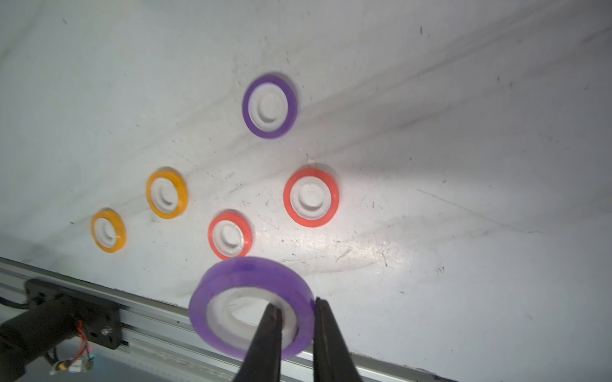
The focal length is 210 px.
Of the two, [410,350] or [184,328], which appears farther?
[184,328]

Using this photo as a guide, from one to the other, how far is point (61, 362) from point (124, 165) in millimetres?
319

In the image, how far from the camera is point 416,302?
200 millimetres

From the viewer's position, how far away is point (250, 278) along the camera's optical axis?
8.1 centimetres

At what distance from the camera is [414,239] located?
191mm

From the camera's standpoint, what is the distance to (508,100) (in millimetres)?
159

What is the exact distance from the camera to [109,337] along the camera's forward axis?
1.017 ft

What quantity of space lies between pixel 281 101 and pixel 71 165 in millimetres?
299

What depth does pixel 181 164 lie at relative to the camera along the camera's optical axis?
0.24m

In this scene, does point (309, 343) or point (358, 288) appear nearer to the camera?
point (309, 343)

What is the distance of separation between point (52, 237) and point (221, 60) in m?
0.36

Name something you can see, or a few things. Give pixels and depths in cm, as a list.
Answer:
- purple roll (232, 278): 8.2 cm
- table (430, 132): 17.5 cm

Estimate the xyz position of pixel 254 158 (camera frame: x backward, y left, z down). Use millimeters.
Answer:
(-217, 45, -31)

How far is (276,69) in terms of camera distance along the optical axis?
19.8 cm

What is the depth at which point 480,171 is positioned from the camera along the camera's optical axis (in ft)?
0.56

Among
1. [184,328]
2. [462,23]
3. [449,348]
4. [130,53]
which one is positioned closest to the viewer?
[462,23]

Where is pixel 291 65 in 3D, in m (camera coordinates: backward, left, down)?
(-0.194, 0.006, -0.106)

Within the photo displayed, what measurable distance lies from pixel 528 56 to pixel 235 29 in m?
0.23
